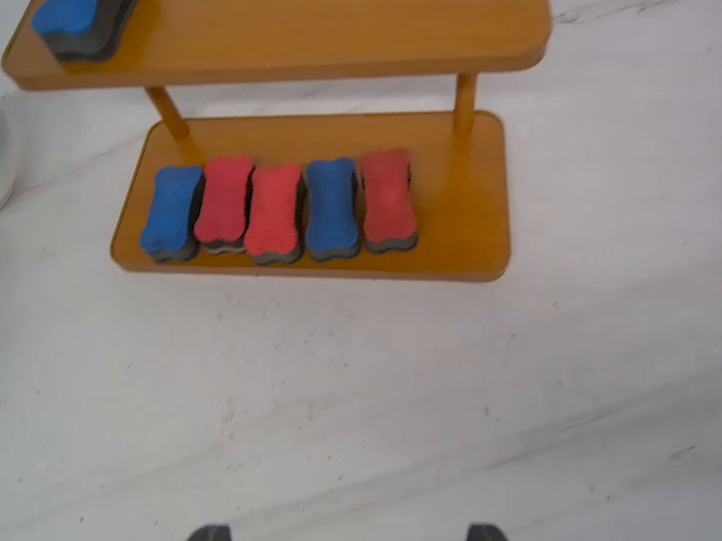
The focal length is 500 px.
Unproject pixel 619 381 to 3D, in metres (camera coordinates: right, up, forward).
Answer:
(0.155, -0.062, 0.303)

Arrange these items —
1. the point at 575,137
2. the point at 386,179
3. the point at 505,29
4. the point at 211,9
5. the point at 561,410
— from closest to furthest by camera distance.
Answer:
the point at 505,29 < the point at 211,9 < the point at 561,410 < the point at 386,179 < the point at 575,137

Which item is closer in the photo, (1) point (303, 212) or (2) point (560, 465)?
(2) point (560, 465)

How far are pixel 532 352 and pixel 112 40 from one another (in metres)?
0.300

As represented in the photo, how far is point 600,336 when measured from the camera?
0.316 m

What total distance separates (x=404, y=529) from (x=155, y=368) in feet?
0.631

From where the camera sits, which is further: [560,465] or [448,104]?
[448,104]

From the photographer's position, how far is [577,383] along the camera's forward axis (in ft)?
0.999

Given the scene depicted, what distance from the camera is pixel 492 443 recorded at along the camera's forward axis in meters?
0.294

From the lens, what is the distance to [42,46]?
10.98 inches

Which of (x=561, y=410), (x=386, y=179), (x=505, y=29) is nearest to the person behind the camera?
(x=505, y=29)

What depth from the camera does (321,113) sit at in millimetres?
418

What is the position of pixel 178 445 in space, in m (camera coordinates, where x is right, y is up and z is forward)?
(-0.117, -0.105, 0.313)

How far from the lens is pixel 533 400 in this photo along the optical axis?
30.3 centimetres

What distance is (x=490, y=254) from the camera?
0.340m

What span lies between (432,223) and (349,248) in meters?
0.065

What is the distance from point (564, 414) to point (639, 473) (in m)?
0.046

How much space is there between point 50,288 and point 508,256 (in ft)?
1.129

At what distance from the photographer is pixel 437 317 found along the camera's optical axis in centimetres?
33.4

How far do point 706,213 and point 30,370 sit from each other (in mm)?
485

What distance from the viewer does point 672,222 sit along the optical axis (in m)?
0.345

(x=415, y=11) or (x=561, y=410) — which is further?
(x=561, y=410)

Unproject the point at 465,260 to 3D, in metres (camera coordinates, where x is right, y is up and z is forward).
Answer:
(0.071, 0.007, 0.340)
